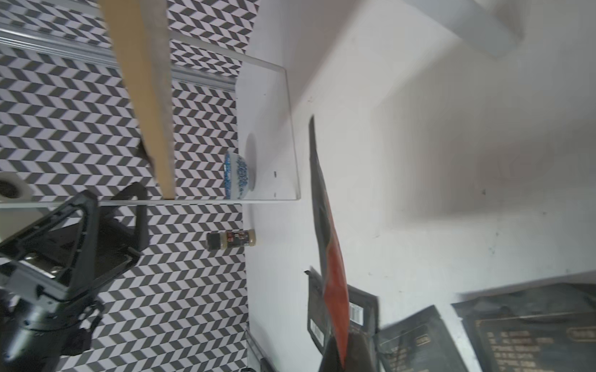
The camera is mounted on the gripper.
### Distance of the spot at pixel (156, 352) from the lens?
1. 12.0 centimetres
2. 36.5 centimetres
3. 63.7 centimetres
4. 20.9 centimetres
3

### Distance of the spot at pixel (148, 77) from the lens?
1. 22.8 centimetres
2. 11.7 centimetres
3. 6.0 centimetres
2

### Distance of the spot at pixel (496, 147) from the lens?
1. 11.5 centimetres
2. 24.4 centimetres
1

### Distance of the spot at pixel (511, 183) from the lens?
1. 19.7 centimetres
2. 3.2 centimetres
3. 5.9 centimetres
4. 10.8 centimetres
4

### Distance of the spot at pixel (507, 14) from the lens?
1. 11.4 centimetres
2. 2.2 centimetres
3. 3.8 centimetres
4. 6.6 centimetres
1

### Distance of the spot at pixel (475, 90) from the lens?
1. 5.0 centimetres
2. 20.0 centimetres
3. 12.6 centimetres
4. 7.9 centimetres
3

